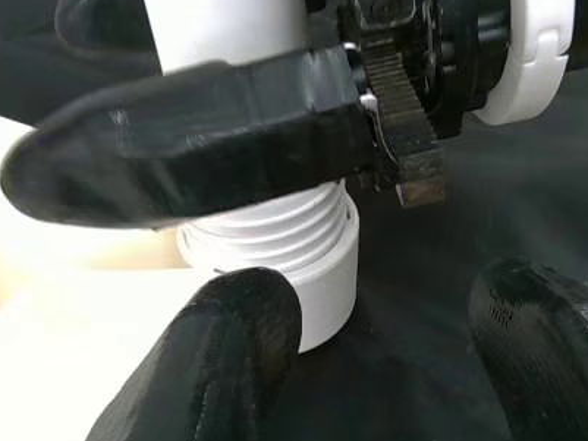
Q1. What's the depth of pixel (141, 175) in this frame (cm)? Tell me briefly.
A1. Pixel (141, 175) has a depth from the camera of 9.5 centimeters.

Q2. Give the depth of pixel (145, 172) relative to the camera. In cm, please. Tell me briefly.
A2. Pixel (145, 172) is at a depth of 9.5 centimeters.

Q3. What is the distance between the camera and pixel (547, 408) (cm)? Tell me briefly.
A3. Measured from the camera, pixel (547, 408) is 6.9 centimeters away.

